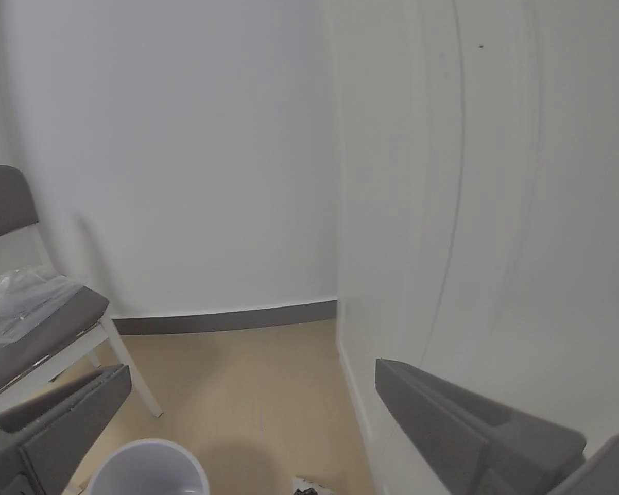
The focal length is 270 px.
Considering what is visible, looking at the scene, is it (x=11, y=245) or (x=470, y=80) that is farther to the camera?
(x=11, y=245)

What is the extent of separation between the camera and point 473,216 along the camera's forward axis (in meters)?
0.21

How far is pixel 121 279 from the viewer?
816 mm

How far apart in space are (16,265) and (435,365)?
1.13 metres

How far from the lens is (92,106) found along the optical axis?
55.6 centimetres

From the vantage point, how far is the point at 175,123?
0.64 metres

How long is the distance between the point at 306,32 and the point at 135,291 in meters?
1.03

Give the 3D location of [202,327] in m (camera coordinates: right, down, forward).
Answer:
(-0.410, 0.322, 0.964)

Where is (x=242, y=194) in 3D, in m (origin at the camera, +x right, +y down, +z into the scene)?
(-0.200, -0.160, 0.776)

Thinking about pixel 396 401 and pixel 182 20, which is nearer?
pixel 396 401

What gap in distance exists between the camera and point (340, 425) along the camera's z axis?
666 mm

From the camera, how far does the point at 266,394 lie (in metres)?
0.75

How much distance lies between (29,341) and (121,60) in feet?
2.51

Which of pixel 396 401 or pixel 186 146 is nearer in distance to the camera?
pixel 396 401

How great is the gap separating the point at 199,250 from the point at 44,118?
70.6cm

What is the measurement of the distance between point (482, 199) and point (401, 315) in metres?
0.21

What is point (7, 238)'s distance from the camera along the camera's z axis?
511mm

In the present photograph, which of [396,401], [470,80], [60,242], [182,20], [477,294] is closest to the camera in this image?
[396,401]

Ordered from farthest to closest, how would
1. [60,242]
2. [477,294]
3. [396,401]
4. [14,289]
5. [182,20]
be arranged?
[60,242]
[182,20]
[14,289]
[477,294]
[396,401]

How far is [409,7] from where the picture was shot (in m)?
0.20

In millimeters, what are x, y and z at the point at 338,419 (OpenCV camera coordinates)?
(97, 474, 684)

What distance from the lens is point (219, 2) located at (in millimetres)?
521

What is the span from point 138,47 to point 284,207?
0.65 metres
